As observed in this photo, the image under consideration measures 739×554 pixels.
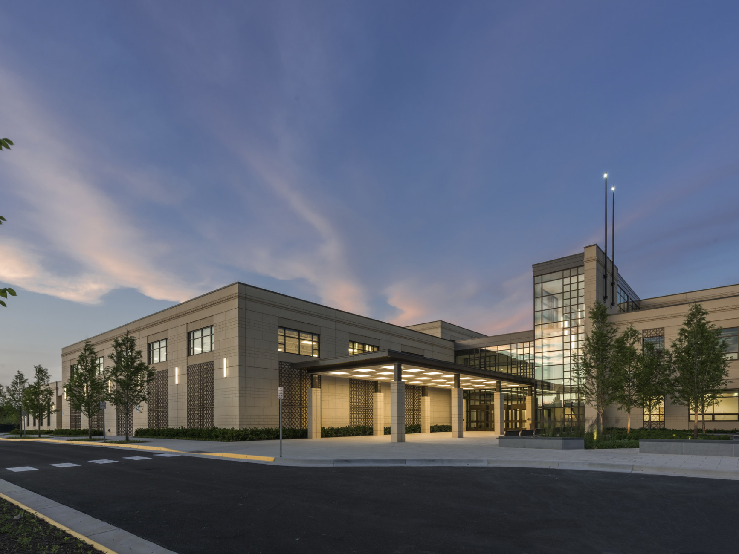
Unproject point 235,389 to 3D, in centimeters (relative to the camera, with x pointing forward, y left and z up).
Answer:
(3480, 930, -791)

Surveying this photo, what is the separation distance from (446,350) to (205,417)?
93.1ft

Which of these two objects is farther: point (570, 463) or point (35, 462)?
point (35, 462)

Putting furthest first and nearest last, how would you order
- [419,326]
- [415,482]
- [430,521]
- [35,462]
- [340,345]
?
[419,326] → [340,345] → [35,462] → [415,482] → [430,521]

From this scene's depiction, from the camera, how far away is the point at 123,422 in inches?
1898

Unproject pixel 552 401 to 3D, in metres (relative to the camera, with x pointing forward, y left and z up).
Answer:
(45.94, -17.68, -12.04)

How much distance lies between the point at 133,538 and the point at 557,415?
25203 mm

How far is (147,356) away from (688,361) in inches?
1706

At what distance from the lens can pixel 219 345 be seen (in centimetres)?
3695

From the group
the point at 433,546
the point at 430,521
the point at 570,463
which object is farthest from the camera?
the point at 570,463

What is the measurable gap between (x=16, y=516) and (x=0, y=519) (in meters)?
0.29

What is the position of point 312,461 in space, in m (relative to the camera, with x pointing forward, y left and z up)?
(19.42, 2.21, -7.30)

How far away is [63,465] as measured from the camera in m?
20.0

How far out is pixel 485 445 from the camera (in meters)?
26.7

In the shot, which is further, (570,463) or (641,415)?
(641,415)

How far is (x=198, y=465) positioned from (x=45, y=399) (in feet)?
171

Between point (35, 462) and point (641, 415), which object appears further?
point (641, 415)

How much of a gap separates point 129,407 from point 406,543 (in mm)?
40935

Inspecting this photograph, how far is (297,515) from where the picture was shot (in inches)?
389

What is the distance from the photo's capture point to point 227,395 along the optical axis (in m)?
35.5

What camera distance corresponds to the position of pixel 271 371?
36.7 meters

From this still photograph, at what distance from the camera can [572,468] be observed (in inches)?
660

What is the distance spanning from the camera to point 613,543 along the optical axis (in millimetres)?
7692
